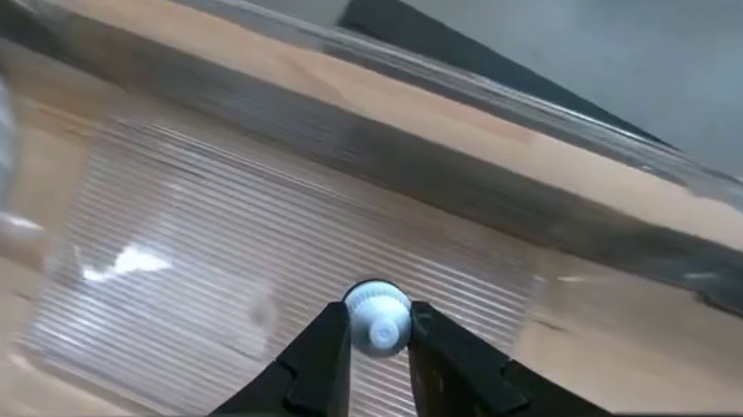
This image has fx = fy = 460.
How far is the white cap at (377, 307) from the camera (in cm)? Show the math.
True span ≈ 1.8 cm
Opposite edges: (377, 280), (377, 356)
Apparent span = 356 − 280 = 76 px
Distance from the camera = focal length × true span / apparent span = 460 × 1.8 / 76 = 10.9 cm
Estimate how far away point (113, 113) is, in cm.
20.9
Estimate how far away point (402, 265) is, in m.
0.194
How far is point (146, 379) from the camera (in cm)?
20.2
